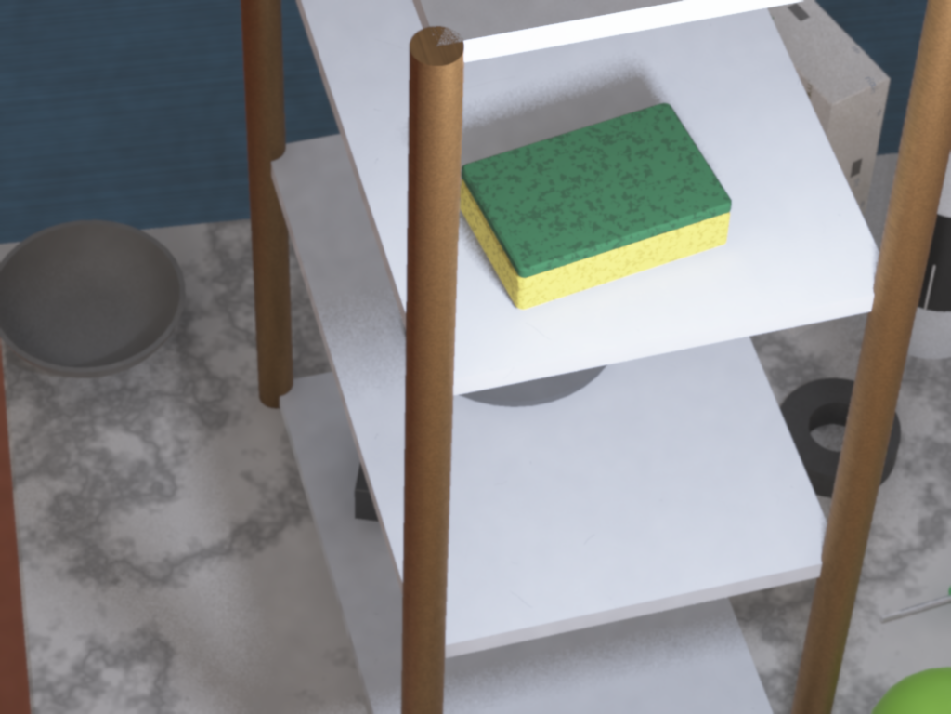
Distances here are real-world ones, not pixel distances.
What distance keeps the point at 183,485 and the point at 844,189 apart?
19.36 inches

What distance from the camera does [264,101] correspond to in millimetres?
1487

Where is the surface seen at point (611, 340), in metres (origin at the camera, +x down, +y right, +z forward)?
(-0.006, 0.052, 1.222)

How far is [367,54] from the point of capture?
131.3 centimetres

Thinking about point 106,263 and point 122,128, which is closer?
point 106,263

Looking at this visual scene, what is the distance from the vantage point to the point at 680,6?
1.08 m

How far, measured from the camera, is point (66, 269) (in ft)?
5.63

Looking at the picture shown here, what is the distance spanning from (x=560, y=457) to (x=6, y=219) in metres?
0.81

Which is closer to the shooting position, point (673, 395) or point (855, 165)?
point (673, 395)

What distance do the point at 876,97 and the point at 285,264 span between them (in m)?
0.31

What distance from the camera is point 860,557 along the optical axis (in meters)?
1.37

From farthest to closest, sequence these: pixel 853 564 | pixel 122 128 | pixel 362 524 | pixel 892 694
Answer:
pixel 122 128 → pixel 362 524 → pixel 892 694 → pixel 853 564

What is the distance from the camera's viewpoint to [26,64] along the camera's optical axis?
6.632 ft

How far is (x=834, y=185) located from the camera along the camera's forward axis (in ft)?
4.18

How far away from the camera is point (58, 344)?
169.1 cm

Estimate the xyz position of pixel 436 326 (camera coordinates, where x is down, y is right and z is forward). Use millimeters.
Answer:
(-11, -14, 1165)

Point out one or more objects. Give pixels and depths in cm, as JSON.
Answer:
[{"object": "bowl", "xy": [89, 298], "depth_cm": 171.0}]

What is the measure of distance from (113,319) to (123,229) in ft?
0.16
